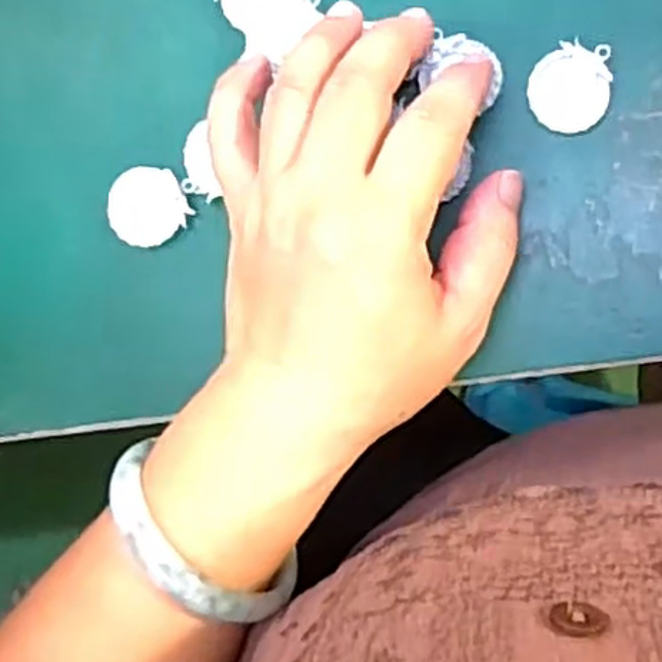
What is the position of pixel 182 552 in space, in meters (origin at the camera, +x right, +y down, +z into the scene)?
(-0.041, 0.063, 0.278)

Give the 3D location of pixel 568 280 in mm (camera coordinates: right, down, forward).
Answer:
(79, -17, 295)

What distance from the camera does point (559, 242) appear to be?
0.295 m

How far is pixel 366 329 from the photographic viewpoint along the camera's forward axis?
263 mm

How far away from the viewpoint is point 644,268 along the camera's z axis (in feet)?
0.947

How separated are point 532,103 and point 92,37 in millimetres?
163

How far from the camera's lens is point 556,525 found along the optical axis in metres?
0.237

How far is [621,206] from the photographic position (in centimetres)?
29.0

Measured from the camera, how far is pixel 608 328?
293 mm

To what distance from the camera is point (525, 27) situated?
298 millimetres

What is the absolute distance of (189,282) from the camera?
1.072 feet

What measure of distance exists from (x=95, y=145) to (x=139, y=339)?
7.3 centimetres

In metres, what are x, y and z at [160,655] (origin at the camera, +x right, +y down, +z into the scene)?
(-0.047, 0.093, 0.284)

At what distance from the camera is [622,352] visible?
293mm
